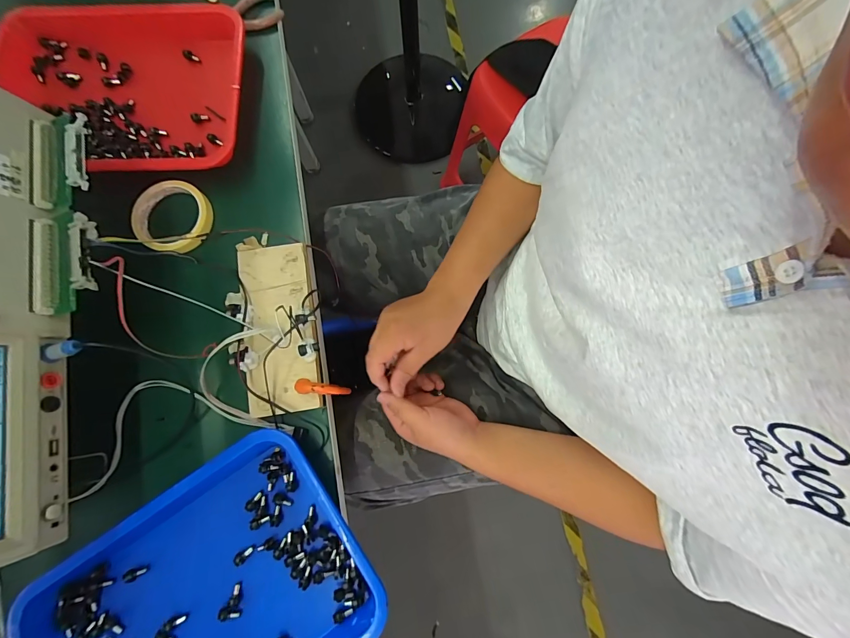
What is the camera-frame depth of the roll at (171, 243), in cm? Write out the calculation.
Opposite edges: (130, 217), (214, 217)
Real size parallel to the image plane ~ 10.6 cm
Apparent size = 214 - 130 = 84 px
Focal length ~ 360 px
Depth = focal length * real size / apparent size = 360 * 10.6 / 84 = 45.4 cm
